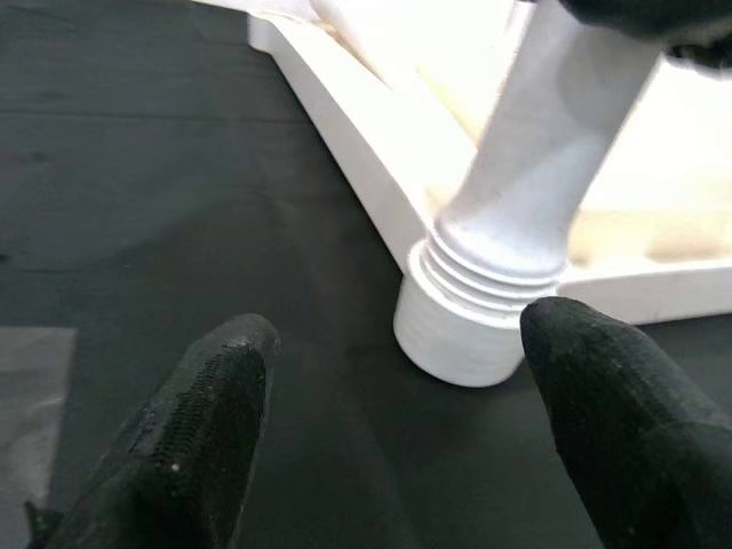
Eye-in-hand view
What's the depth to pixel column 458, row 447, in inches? 6.9 inches.
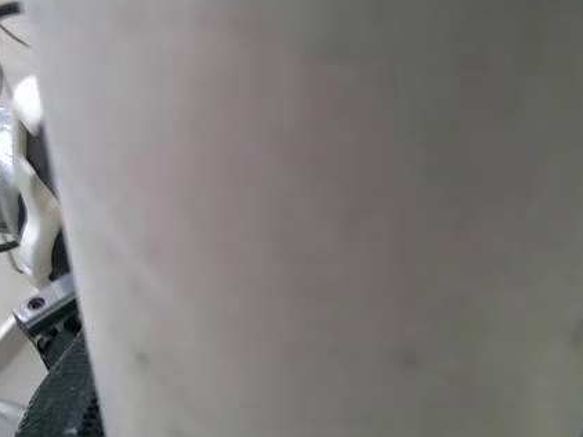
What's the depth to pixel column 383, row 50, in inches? 1.7 inches.
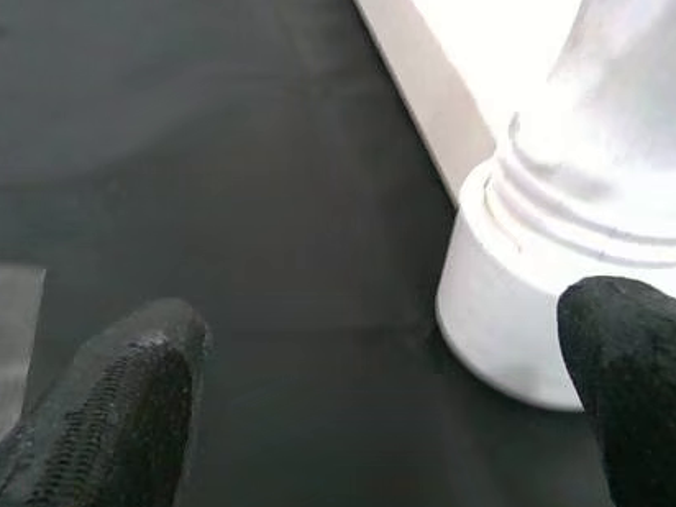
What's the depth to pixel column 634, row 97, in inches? 4.8 inches.
